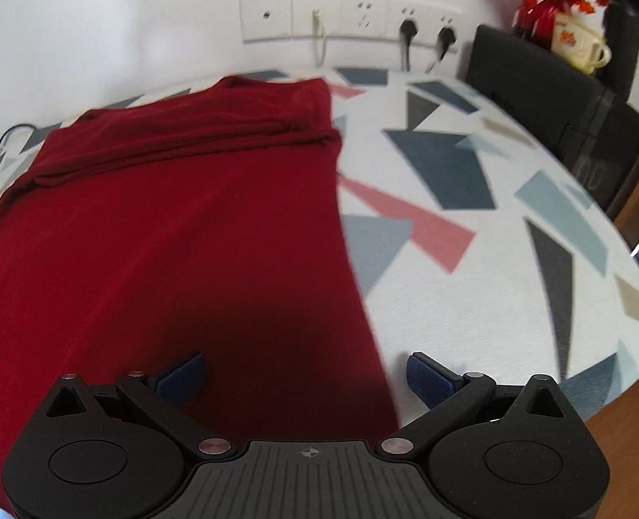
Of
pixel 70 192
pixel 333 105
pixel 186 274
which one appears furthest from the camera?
pixel 333 105

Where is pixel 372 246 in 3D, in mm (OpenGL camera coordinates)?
(35, 9, -208)

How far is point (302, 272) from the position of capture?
18.4cm

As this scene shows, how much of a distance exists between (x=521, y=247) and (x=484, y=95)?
1.400 feet

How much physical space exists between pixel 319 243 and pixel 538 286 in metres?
0.17

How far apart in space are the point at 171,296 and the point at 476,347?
182mm

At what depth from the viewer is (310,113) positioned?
28.7 centimetres

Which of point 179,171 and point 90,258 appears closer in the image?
point 90,258

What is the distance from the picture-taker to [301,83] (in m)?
0.34

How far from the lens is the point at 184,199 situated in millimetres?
227

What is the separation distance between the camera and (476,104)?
0.42 meters

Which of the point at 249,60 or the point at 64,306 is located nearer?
the point at 64,306

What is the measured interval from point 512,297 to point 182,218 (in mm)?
241

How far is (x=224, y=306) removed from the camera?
0.17 metres

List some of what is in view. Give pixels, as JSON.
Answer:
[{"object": "mug", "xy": [578, 41]}, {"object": "black box", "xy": [549, 95]}]

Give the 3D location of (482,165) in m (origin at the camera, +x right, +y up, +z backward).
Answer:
(0.176, 0.103, -0.291)

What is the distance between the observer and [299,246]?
19.8 cm

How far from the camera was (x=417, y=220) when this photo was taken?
22.7 centimetres
